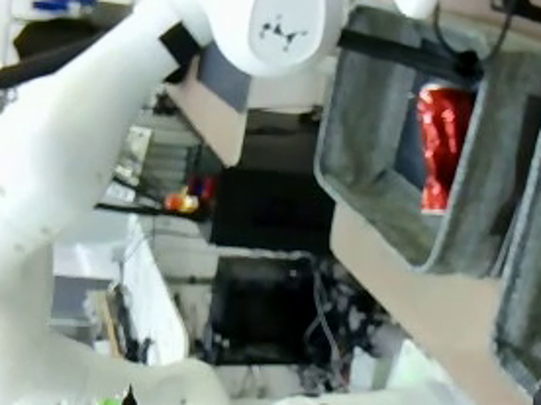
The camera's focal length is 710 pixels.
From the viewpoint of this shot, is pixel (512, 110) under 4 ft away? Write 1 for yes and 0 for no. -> 1
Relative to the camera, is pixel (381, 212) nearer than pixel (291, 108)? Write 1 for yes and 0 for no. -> 1
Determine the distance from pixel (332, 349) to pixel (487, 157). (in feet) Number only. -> 8.1
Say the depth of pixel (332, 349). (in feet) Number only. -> 9.7
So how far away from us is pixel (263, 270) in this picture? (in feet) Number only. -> 9.5
